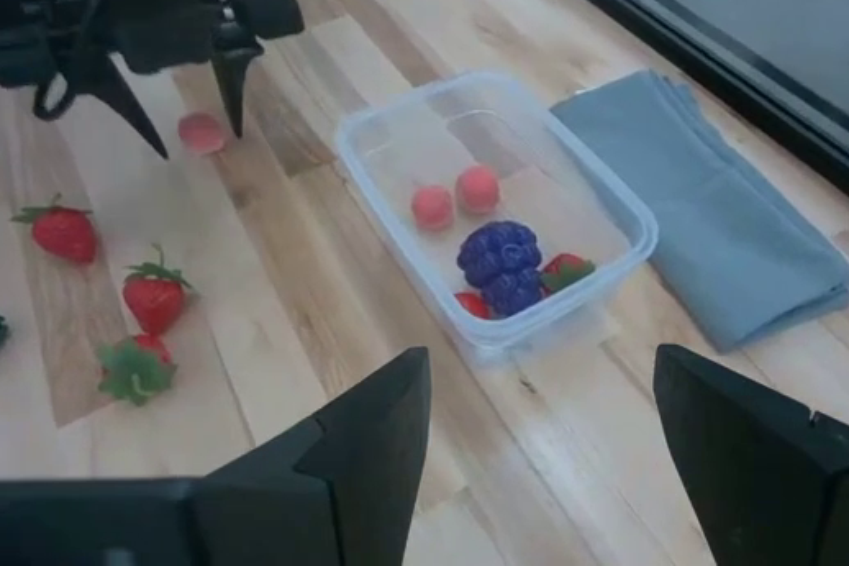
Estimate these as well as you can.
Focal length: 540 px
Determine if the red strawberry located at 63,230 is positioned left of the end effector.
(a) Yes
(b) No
a
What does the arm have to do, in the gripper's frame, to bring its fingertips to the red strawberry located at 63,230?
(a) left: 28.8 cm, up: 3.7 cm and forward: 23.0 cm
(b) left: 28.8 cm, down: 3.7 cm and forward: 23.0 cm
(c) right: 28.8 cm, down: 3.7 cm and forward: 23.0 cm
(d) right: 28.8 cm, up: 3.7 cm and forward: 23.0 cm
b
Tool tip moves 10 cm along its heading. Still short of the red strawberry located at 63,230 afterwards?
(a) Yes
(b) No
a
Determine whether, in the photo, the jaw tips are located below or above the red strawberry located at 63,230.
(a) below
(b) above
a
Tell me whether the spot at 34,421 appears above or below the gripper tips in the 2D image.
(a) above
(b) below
b
